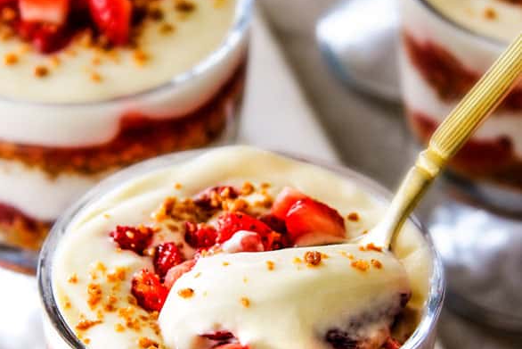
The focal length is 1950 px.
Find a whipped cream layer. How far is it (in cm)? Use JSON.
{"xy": [237, 278], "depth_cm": 45.2}
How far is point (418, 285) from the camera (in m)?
0.469
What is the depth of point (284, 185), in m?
0.499
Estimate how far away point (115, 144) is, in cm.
55.7
